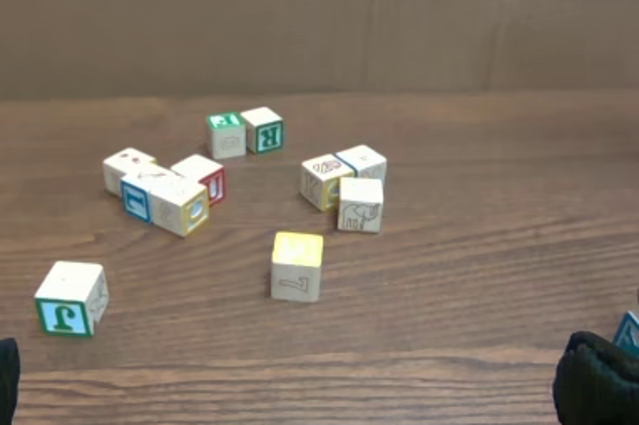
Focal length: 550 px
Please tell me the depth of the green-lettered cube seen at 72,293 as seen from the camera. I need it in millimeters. roughly 301 mm
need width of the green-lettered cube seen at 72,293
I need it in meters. roughly 0.041 m
